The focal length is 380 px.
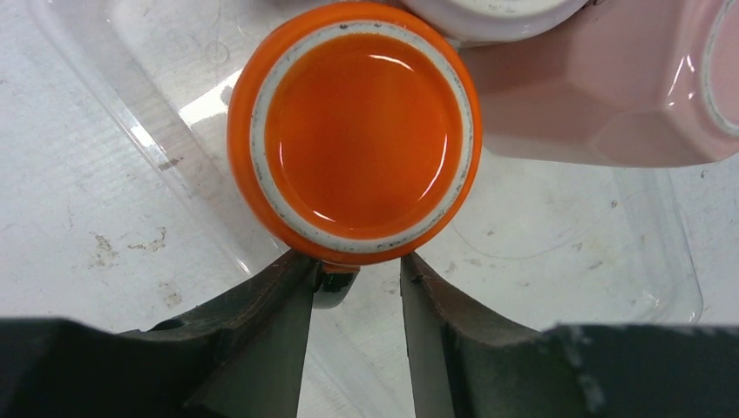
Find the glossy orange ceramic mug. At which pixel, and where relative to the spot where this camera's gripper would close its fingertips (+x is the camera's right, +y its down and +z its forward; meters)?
[362, 131], offset (0.003, -0.042, -0.034)

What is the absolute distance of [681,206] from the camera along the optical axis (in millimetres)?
270

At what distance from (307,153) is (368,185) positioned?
0.021 metres

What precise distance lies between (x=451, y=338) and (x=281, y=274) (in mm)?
60

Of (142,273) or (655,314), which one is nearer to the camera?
(142,273)

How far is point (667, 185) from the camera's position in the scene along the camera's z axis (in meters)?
0.262

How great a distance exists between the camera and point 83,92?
16.5 centimetres

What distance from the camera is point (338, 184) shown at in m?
0.117

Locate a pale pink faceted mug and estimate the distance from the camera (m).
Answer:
(601, 96), 0.123 m

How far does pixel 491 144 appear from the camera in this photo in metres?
0.204

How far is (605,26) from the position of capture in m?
0.119

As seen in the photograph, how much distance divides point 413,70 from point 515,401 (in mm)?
98

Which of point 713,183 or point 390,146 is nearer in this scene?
point 390,146

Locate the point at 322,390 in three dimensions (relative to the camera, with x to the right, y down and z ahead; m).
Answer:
(-0.029, 0.111, 0.235)

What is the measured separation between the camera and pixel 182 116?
17.7cm

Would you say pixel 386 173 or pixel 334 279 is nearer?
pixel 386 173

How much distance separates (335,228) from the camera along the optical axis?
4.63 inches

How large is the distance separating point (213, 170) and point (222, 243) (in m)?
0.039

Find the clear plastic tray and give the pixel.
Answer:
(610, 226)

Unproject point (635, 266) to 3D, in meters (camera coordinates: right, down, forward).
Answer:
(0.198, 0.039, 0.275)
